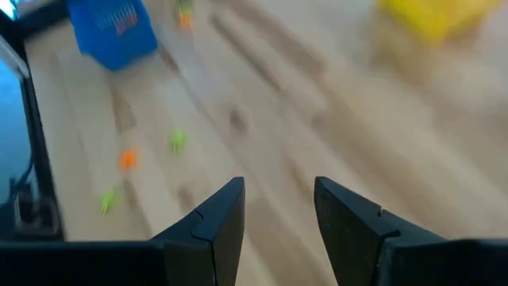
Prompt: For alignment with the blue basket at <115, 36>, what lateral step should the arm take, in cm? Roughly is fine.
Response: Close to 23 cm left.

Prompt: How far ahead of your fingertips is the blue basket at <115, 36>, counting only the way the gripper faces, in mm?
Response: Roughly 317 mm ahead of the tips.

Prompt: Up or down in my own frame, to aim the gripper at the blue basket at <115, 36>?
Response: The gripper should go up.

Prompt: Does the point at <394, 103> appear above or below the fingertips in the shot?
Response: In the shot, the point at <394, 103> is above the fingertips.

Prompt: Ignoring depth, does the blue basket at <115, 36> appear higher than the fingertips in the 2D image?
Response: Yes.

